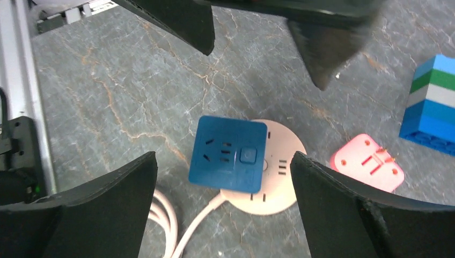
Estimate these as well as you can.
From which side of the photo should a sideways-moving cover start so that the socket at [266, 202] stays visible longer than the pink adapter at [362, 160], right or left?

right

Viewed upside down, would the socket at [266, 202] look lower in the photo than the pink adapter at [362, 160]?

no

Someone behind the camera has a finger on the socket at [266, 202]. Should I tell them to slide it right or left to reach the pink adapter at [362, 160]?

right

